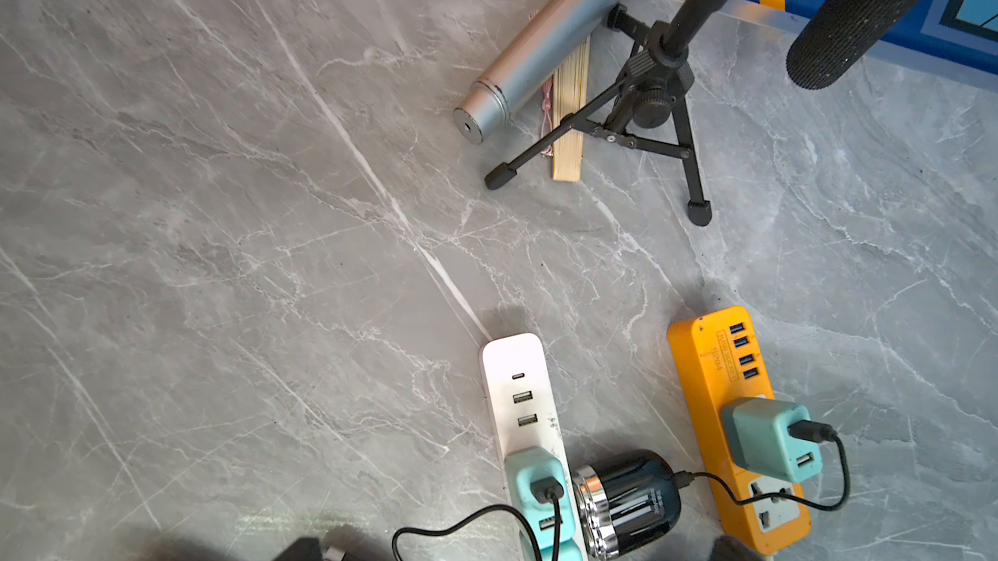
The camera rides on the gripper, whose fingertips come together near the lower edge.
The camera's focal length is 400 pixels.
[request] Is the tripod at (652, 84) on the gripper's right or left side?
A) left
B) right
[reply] B
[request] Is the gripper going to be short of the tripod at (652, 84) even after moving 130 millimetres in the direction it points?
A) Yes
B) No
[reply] A
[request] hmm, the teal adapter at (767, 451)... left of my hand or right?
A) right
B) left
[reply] A
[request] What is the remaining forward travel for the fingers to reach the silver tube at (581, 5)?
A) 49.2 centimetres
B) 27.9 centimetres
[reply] B
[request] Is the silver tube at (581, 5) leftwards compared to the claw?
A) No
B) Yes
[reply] A
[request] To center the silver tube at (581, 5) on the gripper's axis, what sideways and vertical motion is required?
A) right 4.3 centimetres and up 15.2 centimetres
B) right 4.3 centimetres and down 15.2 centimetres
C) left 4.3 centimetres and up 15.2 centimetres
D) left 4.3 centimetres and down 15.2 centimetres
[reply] A
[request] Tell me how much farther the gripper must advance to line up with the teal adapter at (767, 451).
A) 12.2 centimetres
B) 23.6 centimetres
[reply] A
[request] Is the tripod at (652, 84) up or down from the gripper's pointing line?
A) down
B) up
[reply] B
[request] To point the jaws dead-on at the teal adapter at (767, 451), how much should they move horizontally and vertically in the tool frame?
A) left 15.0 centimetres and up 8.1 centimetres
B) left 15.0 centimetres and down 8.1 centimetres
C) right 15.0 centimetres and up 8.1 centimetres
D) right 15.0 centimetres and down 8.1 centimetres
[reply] D
